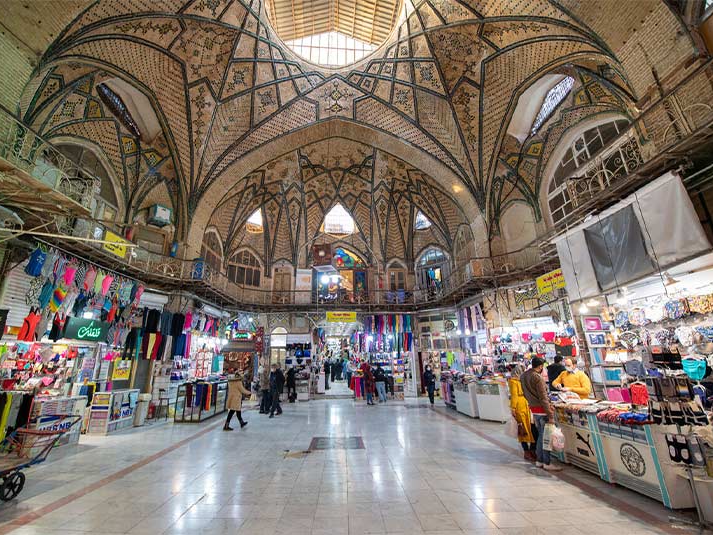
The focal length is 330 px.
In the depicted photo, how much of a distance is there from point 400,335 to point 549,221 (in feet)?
31.1

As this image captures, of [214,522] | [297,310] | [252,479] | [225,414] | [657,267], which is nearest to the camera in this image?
[214,522]

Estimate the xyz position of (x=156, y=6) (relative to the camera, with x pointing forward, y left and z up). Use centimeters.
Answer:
(948, 604, 785)

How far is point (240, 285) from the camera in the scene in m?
19.0

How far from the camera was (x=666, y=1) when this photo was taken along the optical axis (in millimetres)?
6436

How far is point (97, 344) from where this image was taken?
9.72 meters

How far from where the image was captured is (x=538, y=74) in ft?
36.1

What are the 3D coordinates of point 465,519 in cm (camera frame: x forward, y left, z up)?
(365, -118, -277)

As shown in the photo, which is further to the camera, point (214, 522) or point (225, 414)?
point (225, 414)

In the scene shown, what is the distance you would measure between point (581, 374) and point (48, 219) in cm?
1154

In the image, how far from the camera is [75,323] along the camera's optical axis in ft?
28.3

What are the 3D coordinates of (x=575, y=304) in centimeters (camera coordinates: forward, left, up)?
(910, -586, -100)

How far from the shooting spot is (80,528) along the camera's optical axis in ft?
11.1

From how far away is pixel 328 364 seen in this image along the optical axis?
21505 mm

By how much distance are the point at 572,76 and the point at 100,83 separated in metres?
15.0

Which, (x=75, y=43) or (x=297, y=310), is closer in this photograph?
(x=75, y=43)

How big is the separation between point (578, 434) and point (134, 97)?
52.4 feet

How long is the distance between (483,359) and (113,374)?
14.0 metres

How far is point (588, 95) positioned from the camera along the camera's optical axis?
33.5 ft

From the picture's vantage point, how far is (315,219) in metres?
20.8

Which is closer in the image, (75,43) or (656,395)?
(656,395)

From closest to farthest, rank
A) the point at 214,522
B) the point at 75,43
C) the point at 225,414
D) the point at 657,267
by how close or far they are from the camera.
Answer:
the point at 214,522 < the point at 657,267 < the point at 75,43 < the point at 225,414

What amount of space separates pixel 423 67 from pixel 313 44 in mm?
5572
